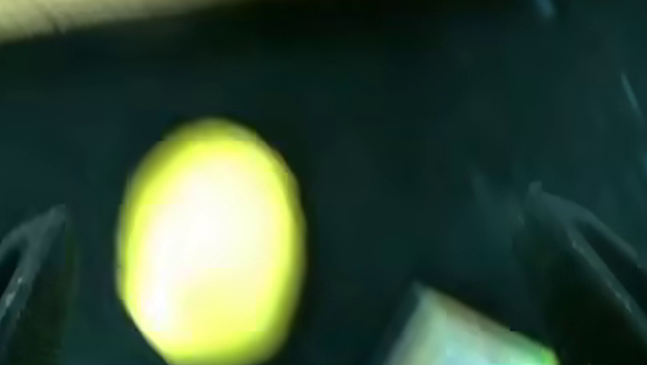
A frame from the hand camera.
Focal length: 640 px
Q: What depth does the camera see the spot at pixel column 205, row 312 at? Use centimetres. Roughly is fine. Number only.
A: 20
Q: Which of the spot at pixel column 255, row 336 and the spot at pixel column 159, row 8 is at the front, depth-wise?
A: spot at pixel column 255, row 336
Q: Distance of the spot at pixel column 98, row 209 relative to the spot at pixel column 642, row 171? Use centimetres. Roughly is fine. Number only.
A: 22
Q: Straight-line distance, the spot at pixel column 159, row 8 to the spot at pixel column 255, row 336? Use centimetres. Roughly is fine. Number only.
A: 13
Q: How far is the spot at pixel column 98, row 209 from where the picture was taken? Use centimetres. Roughly is fine. Number only.
A: 24
Q: Is the distance from the camera to the spot at pixel column 562, row 225 greater than the distance to the spot at pixel column 642, row 171? Write 1 for yes and 0 for no.
A: 0
